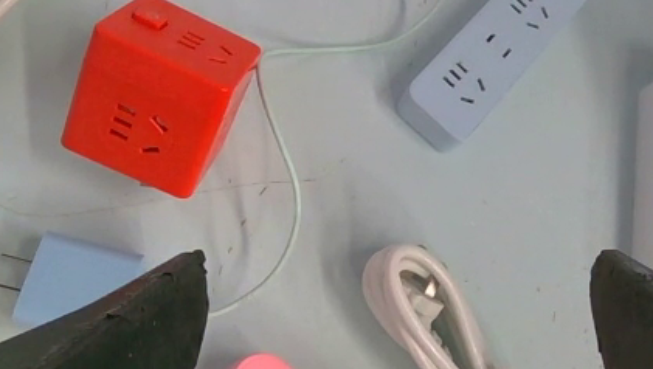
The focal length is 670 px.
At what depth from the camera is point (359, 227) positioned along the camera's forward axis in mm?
357

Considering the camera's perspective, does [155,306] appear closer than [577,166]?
Yes

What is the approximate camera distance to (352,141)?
14.56 inches

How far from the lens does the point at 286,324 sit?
335mm

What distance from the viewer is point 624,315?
0.120 meters

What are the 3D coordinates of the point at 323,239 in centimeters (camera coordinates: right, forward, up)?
(0.0, 35.1, -2.9)

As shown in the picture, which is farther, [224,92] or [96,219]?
[96,219]

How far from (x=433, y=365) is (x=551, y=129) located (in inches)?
6.90

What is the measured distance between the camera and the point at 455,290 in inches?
12.72

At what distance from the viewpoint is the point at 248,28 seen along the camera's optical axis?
375 mm

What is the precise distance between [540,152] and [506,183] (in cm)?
3.3

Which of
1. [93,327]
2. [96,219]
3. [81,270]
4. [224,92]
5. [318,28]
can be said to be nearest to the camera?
[93,327]

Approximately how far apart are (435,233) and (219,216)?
11.6cm

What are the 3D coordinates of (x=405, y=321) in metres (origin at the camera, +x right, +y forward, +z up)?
(0.037, 0.303, -0.063)

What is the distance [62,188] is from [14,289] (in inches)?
1.96

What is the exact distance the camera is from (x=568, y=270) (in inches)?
14.84

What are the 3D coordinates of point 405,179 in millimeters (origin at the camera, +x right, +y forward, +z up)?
(45, 370, 3)

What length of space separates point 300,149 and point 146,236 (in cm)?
8.9

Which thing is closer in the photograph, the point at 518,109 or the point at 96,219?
the point at 96,219

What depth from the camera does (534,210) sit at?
15.08 inches

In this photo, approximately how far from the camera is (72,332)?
103mm

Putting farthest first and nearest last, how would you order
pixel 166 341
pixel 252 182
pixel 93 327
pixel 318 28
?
pixel 318 28 > pixel 252 182 > pixel 166 341 > pixel 93 327

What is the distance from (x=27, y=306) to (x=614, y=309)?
9.67 inches
